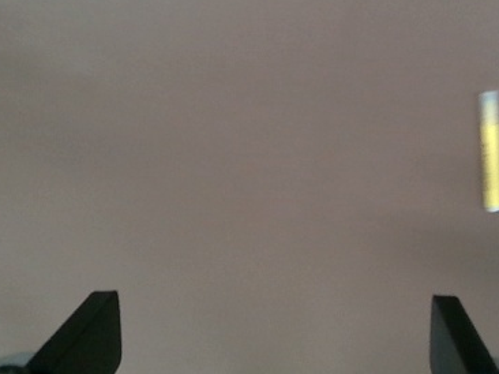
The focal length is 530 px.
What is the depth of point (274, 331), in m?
0.64
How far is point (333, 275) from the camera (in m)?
0.62
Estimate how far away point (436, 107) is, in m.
0.57
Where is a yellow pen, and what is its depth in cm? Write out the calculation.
Location: (495, 199)
Edge pixels: (490, 92), (495, 210)
Size in the image = √((495 − 490)² + (210 − 92)²) = 118 px
Physical size ≈ 13.2 cm
Distance from the camera = focal length × physical size ÷ size in the image = 530 × 13.2 ÷ 118 = 59.3 cm
